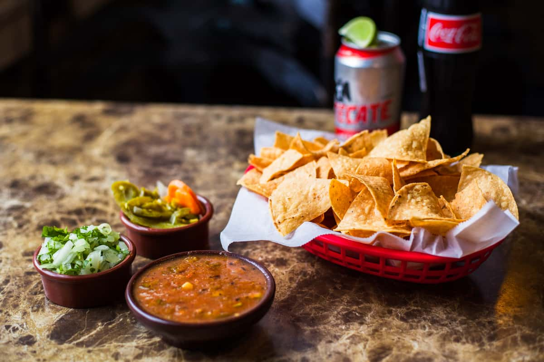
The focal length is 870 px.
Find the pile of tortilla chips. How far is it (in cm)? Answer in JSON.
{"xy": [372, 182], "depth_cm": 67.9}
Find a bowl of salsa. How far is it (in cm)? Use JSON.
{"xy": [200, 296], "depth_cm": 61.1}
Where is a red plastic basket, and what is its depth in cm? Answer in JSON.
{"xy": [386, 256], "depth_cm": 64.5}
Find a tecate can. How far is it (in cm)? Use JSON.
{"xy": [368, 86], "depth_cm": 86.3}
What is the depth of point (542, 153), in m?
0.934
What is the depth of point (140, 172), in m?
0.900
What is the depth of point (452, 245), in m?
0.640
